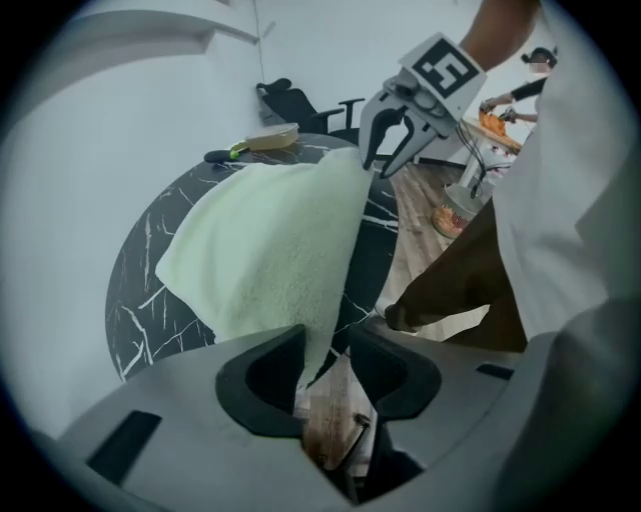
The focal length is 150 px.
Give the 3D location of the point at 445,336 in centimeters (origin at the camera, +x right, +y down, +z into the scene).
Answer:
(68.6, 46.6, 64.6)

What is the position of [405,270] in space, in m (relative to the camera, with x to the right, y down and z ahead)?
(0.522, 0.106, 0.886)

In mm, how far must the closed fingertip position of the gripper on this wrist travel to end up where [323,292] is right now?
25

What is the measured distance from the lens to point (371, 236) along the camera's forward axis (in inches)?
7.15

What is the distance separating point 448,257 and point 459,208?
2.959ft

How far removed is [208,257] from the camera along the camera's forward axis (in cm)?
18.3

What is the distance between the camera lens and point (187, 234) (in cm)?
21.2

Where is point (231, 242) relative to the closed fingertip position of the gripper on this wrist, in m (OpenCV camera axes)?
(-0.135, -0.069, 0.081)

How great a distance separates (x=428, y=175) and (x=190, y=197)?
2096 mm

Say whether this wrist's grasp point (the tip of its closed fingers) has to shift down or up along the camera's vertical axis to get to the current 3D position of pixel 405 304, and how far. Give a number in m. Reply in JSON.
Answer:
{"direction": "down", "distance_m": 0.140}

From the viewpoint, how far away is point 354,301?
0.14 metres

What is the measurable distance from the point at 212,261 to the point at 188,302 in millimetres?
63

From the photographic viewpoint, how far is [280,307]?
0.11 m

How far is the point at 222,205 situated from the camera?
240 millimetres

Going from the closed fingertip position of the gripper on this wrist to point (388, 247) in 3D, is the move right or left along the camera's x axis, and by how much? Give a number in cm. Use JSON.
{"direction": "right", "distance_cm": 6.9}

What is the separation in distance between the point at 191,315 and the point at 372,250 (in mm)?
236

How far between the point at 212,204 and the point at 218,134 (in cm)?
94.4

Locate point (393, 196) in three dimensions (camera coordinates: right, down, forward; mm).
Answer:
(112, -92, 219)

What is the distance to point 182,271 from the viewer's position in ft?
0.57

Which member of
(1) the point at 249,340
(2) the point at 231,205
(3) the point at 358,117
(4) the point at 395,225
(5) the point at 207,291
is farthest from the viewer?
(3) the point at 358,117

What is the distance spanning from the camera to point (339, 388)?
599 millimetres

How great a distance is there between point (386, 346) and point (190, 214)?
1.174 ft

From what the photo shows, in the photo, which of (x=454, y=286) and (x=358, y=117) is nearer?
(x=454, y=286)

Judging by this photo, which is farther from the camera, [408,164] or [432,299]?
[408,164]

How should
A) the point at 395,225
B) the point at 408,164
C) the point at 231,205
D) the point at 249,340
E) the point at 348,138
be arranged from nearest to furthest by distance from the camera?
the point at 249,340 → the point at 395,225 → the point at 231,205 → the point at 348,138 → the point at 408,164

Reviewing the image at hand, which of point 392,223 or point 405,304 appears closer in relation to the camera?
point 392,223

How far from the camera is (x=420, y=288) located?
386 millimetres
